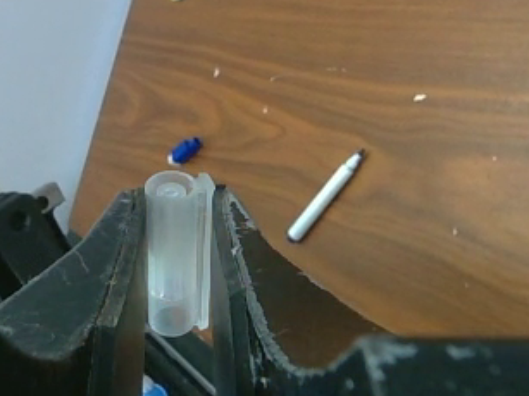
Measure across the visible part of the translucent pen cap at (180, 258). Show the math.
Physical span: about 3.7 cm
Edge pixels: (180, 173), (180, 334)
Span in pixels = 334 - 173 = 161 px
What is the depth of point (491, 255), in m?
0.363
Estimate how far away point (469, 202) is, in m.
0.380
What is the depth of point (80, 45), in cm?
82.9
